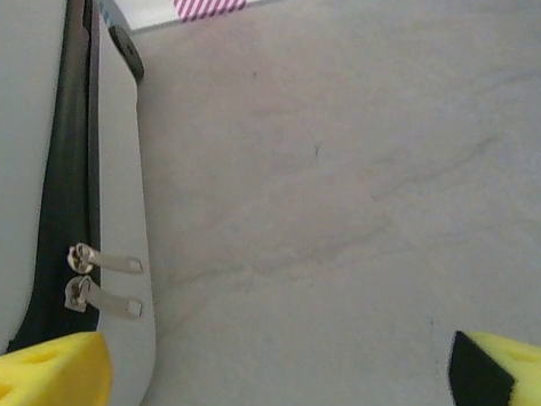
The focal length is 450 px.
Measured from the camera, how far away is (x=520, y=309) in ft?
0.765

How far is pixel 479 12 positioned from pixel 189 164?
28.4 cm

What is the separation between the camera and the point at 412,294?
0.839ft

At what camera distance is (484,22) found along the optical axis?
1.220 ft

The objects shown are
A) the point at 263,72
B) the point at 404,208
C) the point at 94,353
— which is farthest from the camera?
the point at 263,72

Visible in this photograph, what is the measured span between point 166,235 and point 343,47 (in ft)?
0.766

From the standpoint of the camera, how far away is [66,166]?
8.95 inches

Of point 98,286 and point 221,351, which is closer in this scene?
point 98,286

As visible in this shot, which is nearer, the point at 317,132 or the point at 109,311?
the point at 109,311

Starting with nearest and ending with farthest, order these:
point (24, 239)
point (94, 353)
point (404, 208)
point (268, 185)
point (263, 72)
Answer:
point (94, 353), point (24, 239), point (404, 208), point (268, 185), point (263, 72)

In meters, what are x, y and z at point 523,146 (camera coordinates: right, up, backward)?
(0.166, 0.037, -0.290)

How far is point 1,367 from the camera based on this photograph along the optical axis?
76 millimetres

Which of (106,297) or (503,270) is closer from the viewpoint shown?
(106,297)

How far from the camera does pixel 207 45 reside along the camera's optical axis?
19.12 inches

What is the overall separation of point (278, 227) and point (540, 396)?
25.0cm

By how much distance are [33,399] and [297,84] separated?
14.23 inches

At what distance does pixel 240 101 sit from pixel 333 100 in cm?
8.8

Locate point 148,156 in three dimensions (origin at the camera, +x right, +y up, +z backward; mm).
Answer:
(-109, 42, -401)

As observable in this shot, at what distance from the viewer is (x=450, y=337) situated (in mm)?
236

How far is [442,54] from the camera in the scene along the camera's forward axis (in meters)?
0.365

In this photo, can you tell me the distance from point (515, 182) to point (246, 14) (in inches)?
13.78

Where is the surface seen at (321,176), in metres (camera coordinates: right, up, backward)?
(0.038, 0.019, -0.327)

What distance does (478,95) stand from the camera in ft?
1.073
